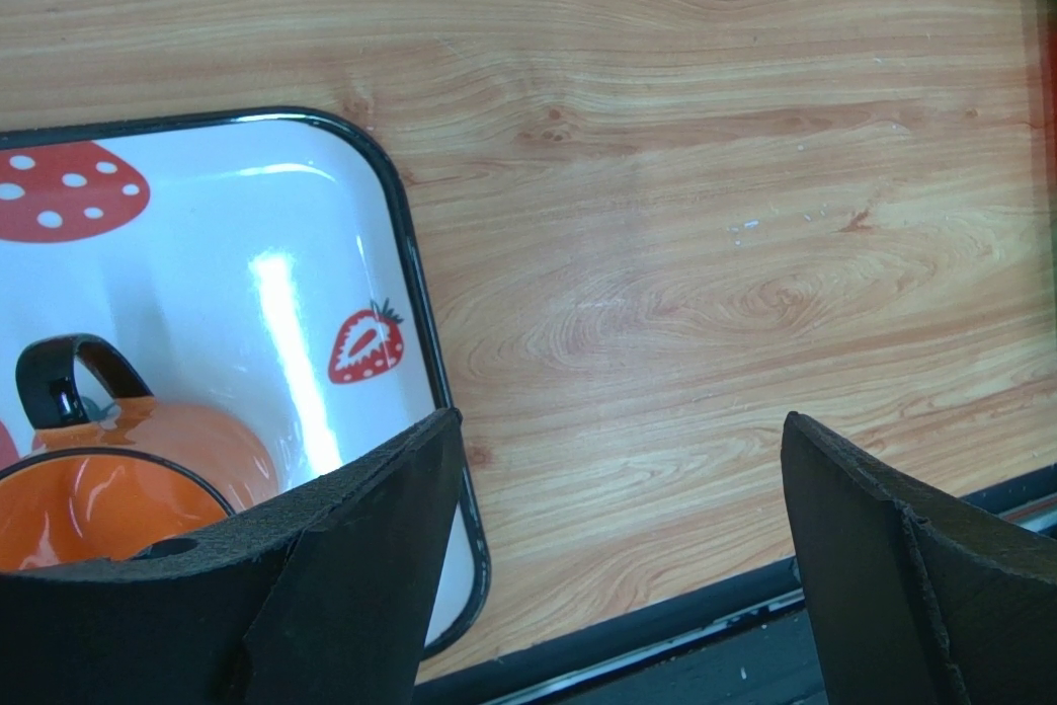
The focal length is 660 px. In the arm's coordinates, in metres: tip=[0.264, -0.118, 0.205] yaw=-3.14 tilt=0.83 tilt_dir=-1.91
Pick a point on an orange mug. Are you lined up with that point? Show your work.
Orange mug: pixel (132, 478)
Spot straight below the gripper: (489, 345)
Gap right in the picture ≈ -0.153 m
Gap up in the picture ≈ -0.052 m
Picture right, in the arm's axes = (cos(yaw), sin(yaw)) = (cos(-3.14), sin(-3.14)) = (-1.000, -0.002)
Picture up, in the arm's axes = (-sin(yaw), cos(yaw)) = (0.002, -1.000)
Move = gap right × picture right + gap up × picture up = -0.153 × (-1.000, -0.002) + (-0.052) × (0.002, -1.000) = (0.153, 0.052) m
New position = tip + move = (0.264, -0.118) + (0.153, 0.052) = (0.417, -0.066) m
Distance to move = √(0.153² + 0.052²) = 0.162 m
Lined up (within 0.02 m)? 0.162 ≥ 0.02, so no
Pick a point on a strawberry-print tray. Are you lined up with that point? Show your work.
Strawberry-print tray: pixel (198, 237)
Spot straight below the gripper: (489, 345)
Gap right in the picture ≈ -0.124 m
Gap up in the picture ≈ 0.050 m
Picture right, in the arm's axes = (cos(yaw), sin(yaw)) = (cos(-3.14), sin(-3.14)) = (-1.000, -0.002)
Picture up, in the arm's axes = (-sin(yaw), cos(yaw)) = (0.002, -1.000)
Move = gap right × picture right + gap up × picture up = -0.124 × (-1.000, -0.002) + 0.050 × (0.002, -1.000) = (0.124, -0.050) m
New position = tip + move = (0.264, -0.118) + (0.124, -0.050) = (0.388, -0.168) m
Distance to move = √(0.124² + (-0.050)²) = 0.134 m
Lined up (within 0.02 m)? 0.134 ≥ 0.02, so no
